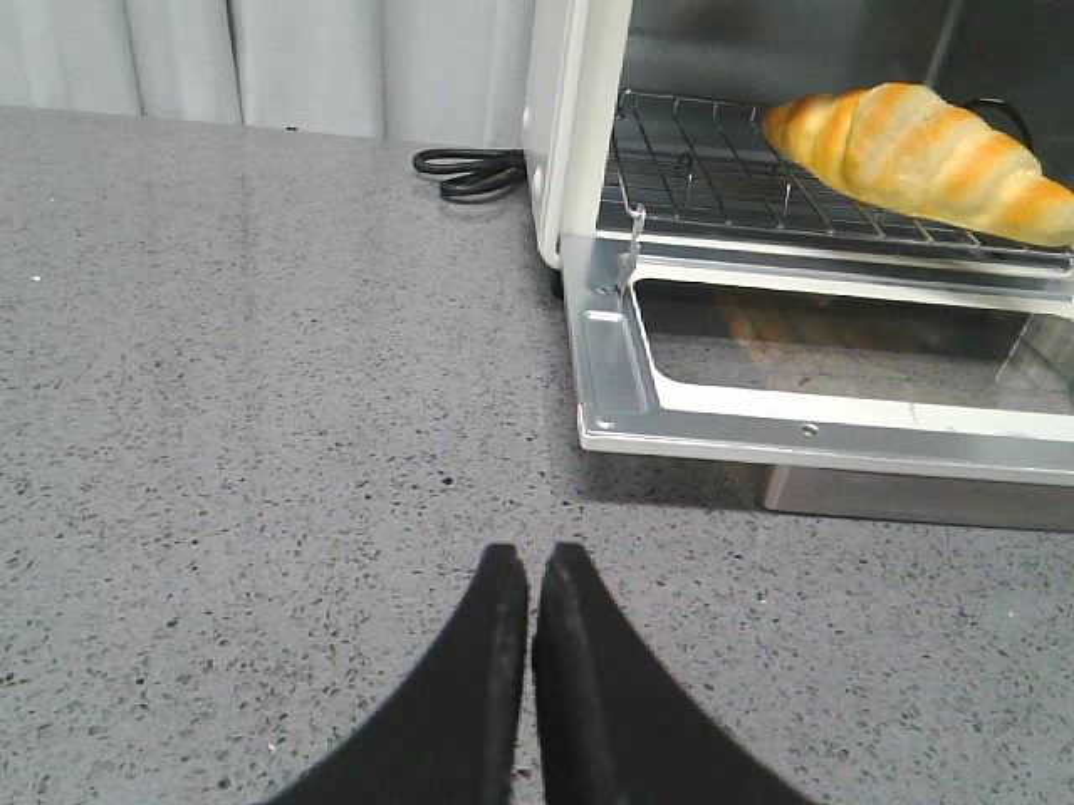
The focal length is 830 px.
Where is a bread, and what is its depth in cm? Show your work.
Pixel: (908, 151)
Edges: (908, 213), (943, 102)
Span in pixels = √((943 - 908)² + (213 - 102)²) = 116 px
Actual span ≈ 5.1 cm
Depth = focal length × actual span / span in pixels = 830 × 5.1 / 116 = 36.5 cm
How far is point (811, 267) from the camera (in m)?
0.419
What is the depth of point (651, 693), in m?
0.076
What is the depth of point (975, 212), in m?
0.369
